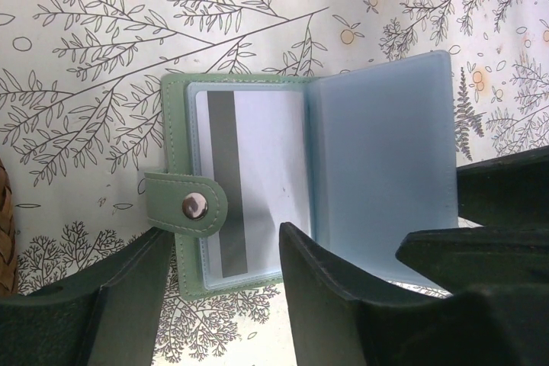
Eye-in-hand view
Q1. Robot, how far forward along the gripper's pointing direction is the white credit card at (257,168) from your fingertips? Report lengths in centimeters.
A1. Approx. 2.4 cm.

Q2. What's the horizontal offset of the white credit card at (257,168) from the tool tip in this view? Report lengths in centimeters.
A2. Right by 1.4 cm.

